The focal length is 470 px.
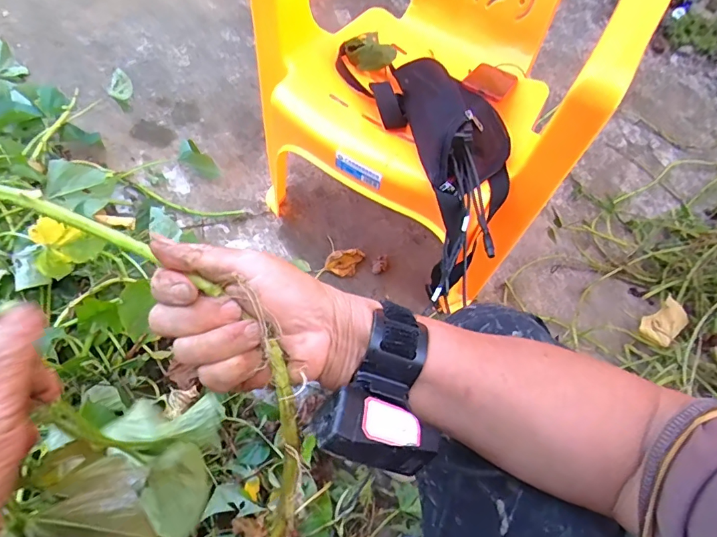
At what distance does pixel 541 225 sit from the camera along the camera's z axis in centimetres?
103.2

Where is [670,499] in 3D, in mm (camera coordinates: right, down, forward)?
(164, 122, 247)

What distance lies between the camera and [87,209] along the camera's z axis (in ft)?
2.866

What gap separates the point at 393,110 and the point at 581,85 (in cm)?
27.0

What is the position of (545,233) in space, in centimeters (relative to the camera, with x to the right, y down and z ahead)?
(40.7, -7.7, 102.5)

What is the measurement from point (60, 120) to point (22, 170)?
18.1cm

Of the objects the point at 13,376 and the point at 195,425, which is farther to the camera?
the point at 195,425

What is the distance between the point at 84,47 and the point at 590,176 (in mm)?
1342

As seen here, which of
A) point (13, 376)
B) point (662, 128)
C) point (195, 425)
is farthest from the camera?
point (662, 128)

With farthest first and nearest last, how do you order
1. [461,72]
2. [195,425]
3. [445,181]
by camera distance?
[461,72] > [445,181] > [195,425]

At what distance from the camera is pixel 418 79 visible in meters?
0.718

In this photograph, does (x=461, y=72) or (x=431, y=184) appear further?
(x=461, y=72)

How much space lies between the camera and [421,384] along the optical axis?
282 millimetres

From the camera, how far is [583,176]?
113.9cm

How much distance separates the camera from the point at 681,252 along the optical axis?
0.929 m

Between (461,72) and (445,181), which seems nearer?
(445,181)

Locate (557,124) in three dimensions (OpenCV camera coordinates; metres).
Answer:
(0.255, -0.184, 0.603)

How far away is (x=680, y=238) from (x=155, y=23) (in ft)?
4.750

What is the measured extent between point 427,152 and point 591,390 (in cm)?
42.2

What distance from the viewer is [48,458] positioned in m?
0.286

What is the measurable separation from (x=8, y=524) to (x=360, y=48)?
0.752 m

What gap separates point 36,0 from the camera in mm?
1297

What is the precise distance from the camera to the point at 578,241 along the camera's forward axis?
1065mm
